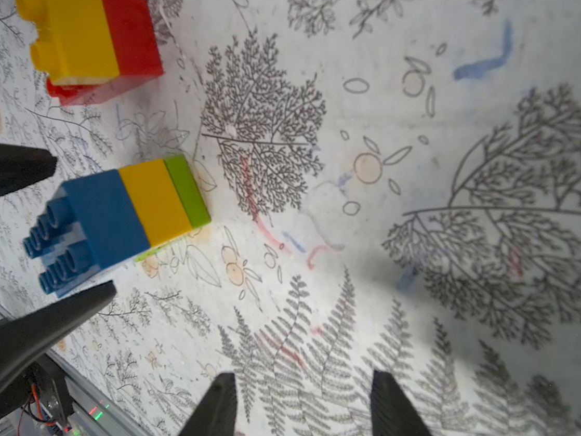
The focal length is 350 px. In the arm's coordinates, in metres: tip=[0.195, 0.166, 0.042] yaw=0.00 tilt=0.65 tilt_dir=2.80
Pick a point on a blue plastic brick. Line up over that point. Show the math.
Blue plastic brick: at (87, 232)
Where the gripper would land: (360, 328)
Offset right in the image ≈ -0.081 m
Offset up in the image ≈ 0.029 m
Image right, in the arm's axes = (cos(yaw), sin(yaw)) = (cos(0.00), sin(0.00)) = (1.000, 0.000)
Image up, in the arm's axes = (-sin(yaw), cos(yaw)) = (0.000, 1.000)
Move = offset right × image right + offset up × image up = -0.081 × (1.000, 0.000) + 0.029 × (0.000, 1.000) = (-0.081, 0.029) m
Target = tip + move = (0.195, 0.166) + (-0.081, 0.029) = (0.114, 0.195) m
Length of the move = √((-0.081)² + 0.029²) = 0.086 m
Lined up before the move (within 0.02 m)? 0.086 ≥ 0.02, so no
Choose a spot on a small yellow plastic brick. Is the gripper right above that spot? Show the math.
Small yellow plastic brick: at (74, 54)
Where the gripper would land: (360, 328)
Offset right in the image ≈ -0.097 m
Offset up in the image ≈ 0.085 m
Image right, in the arm's axes = (cos(yaw), sin(yaw)) = (cos(0.00), sin(0.00)) = (1.000, 0.000)
Image up, in the arm's axes = (-sin(yaw), cos(yaw)) = (0.000, 1.000)
Move = offset right × image right + offset up × image up = -0.097 × (1.000, 0.000) + 0.085 × (0.000, 1.000) = (-0.097, 0.085) m
Target = tip + move = (0.195, 0.166) + (-0.097, 0.085) = (0.098, 0.251) m
Length of the move = √((-0.097)² + 0.085²) = 0.129 m
Lined up (within 0.02 m)? 0.129 ≥ 0.02, so no
